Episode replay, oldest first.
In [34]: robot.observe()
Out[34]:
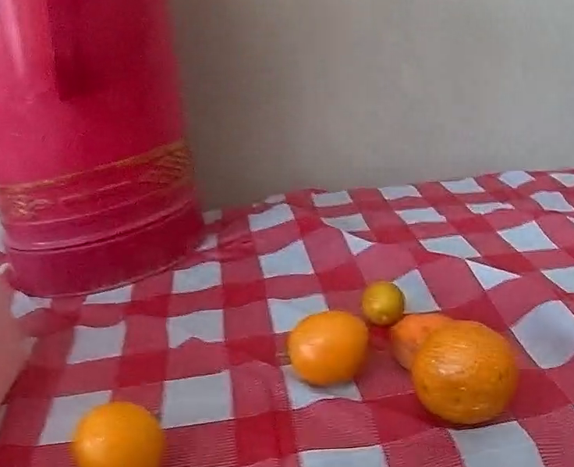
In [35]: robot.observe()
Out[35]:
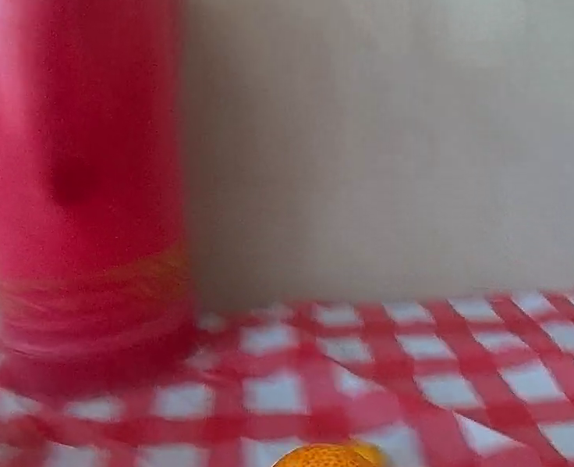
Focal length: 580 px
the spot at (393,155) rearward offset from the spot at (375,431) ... 18 cm.
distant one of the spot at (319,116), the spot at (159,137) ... The spot at (319,116).
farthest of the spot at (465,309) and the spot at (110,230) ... The spot at (465,309).
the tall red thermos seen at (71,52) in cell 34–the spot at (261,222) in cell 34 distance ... 18 cm.
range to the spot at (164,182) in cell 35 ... 37 cm.
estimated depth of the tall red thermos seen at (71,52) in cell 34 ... 31 cm.
